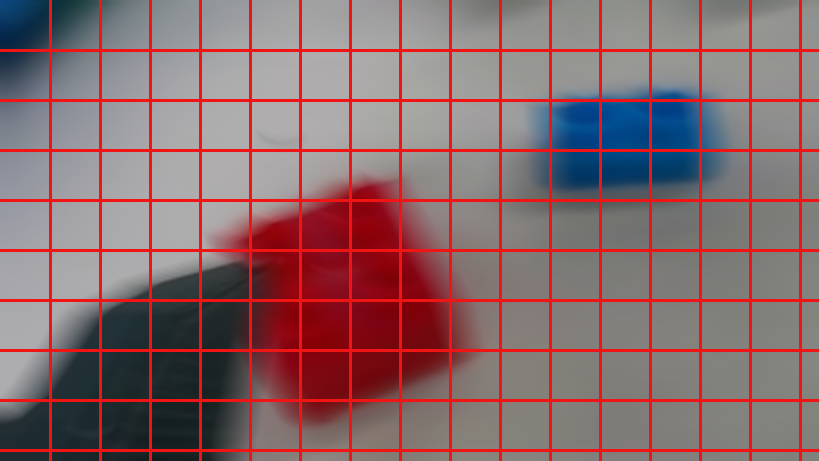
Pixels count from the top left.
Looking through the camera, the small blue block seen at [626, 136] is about 170mm away.
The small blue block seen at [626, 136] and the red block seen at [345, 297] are 63mm apart.
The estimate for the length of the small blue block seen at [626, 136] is 31mm.
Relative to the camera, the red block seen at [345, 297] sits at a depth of 147mm.
